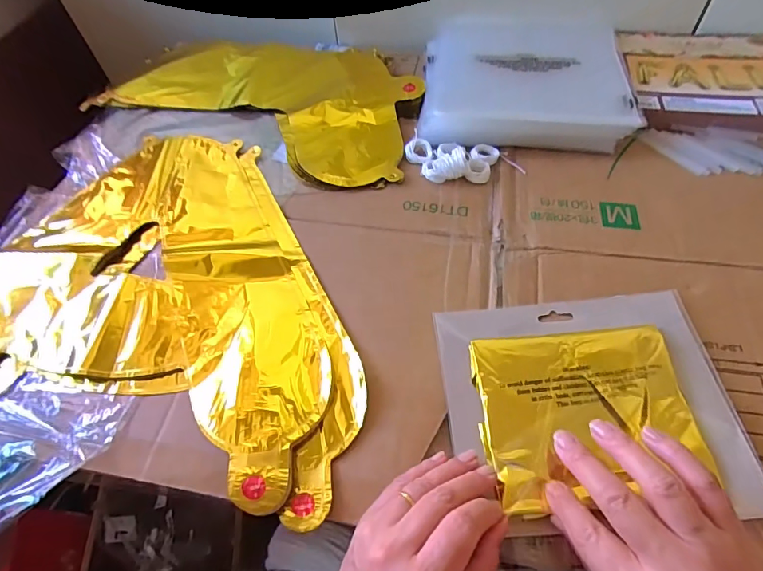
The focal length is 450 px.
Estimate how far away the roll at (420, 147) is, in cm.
47.7
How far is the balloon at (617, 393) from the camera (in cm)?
32.1
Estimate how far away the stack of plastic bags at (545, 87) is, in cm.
54.2
